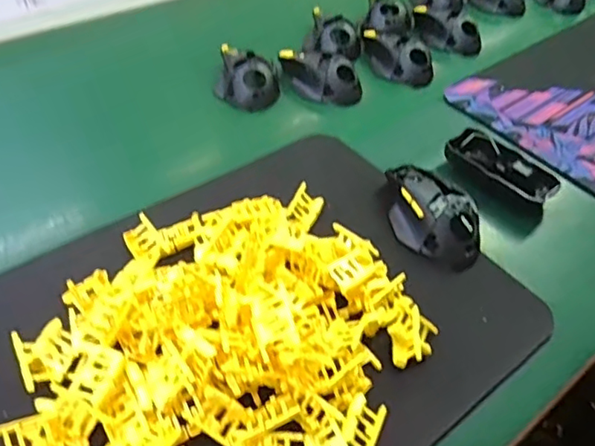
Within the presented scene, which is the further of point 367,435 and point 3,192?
point 3,192

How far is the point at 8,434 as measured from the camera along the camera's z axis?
345 millimetres

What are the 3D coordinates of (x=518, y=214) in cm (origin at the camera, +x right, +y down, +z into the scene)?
(21.2, -0.8, 55.2)

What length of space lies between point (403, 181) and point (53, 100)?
0.490m

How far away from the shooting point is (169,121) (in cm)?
84.5

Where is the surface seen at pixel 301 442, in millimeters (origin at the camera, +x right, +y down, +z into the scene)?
(3, 140, 365)

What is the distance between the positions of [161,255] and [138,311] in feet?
0.194

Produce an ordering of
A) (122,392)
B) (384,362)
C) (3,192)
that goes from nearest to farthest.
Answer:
(122,392)
(384,362)
(3,192)

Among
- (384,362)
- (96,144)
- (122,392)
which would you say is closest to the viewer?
(122,392)

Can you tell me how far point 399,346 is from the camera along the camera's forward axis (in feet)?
1.389

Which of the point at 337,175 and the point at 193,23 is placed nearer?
the point at 337,175

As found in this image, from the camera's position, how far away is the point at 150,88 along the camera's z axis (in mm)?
826

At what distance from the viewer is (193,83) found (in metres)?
0.855

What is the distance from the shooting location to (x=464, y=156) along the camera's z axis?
56.7 cm

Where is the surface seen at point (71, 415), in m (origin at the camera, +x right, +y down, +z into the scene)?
(-0.141, 0.120, 0.359)

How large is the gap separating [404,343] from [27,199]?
1.774ft

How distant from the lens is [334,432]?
1.204ft

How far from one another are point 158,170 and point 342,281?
0.478 metres

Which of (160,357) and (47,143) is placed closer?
(160,357)

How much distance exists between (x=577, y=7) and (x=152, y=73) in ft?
2.210

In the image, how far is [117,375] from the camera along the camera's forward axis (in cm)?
37.0

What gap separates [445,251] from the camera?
0.493 meters

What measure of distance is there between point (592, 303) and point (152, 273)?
0.373 metres
